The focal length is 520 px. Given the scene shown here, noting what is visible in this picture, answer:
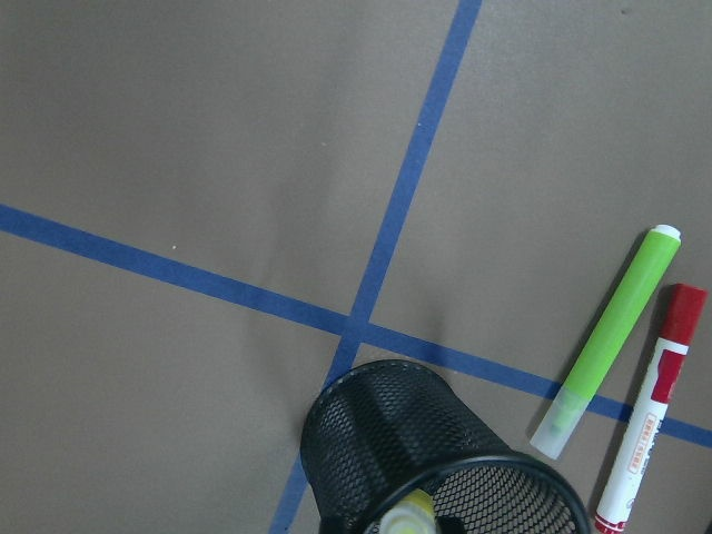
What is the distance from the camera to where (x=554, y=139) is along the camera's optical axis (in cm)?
24.7

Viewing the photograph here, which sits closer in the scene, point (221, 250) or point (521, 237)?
point (221, 250)

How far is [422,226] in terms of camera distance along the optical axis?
0.240 m

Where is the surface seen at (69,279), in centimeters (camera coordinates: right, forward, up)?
(-11.7, 21.1, -0.4)

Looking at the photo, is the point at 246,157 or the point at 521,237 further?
the point at 521,237

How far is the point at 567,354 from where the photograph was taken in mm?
270

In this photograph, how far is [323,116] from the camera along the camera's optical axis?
222 millimetres

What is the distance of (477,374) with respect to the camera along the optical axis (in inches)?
10.22

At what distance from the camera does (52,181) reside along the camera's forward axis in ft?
0.669

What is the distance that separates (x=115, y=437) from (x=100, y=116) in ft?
0.447

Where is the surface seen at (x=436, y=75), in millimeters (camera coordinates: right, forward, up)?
(36, 230, 86)

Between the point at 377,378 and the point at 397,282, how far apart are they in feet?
0.149

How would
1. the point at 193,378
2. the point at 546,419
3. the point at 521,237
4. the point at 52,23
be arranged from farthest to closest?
the point at 546,419 → the point at 521,237 → the point at 193,378 → the point at 52,23

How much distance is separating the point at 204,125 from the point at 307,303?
8.8 cm

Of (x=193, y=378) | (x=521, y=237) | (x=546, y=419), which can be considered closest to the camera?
(x=193, y=378)

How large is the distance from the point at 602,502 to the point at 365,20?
278 millimetres

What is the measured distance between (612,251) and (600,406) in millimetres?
85

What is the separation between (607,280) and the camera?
0.268 m

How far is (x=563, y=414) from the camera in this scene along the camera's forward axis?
0.885ft

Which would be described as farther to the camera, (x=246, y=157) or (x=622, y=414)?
(x=622, y=414)

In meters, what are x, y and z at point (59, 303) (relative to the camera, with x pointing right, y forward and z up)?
(-0.122, 0.212, -0.014)

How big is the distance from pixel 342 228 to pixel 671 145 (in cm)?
17.5

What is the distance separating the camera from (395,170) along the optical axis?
233mm
